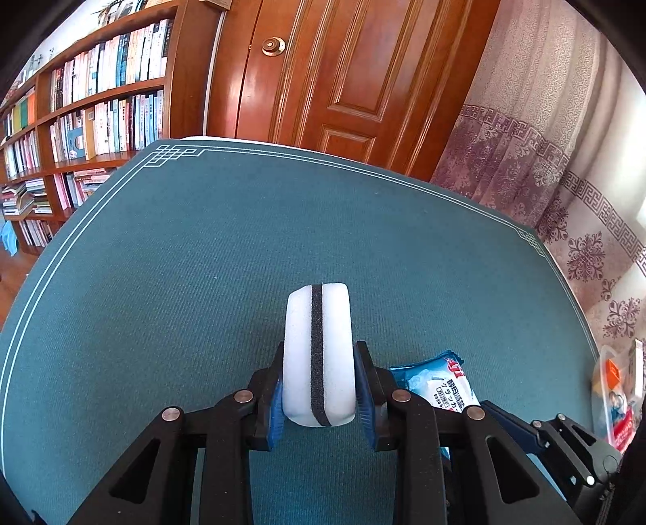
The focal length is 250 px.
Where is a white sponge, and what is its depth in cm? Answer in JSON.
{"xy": [319, 360], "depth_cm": 9.3}
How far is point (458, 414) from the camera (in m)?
0.071
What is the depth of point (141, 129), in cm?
52.5
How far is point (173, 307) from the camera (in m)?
0.136
